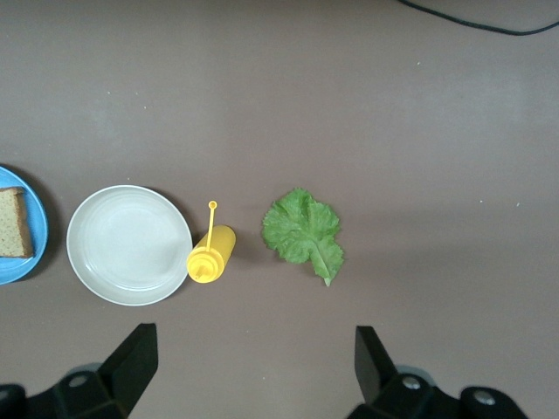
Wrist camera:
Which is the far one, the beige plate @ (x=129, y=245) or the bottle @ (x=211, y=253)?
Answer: the beige plate
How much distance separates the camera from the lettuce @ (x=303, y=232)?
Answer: 55.2 cm
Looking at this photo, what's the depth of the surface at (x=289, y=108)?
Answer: 52.9 cm
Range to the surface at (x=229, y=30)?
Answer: 50.8 cm
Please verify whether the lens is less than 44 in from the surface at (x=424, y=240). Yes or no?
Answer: yes
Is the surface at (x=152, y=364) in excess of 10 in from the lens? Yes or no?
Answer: no
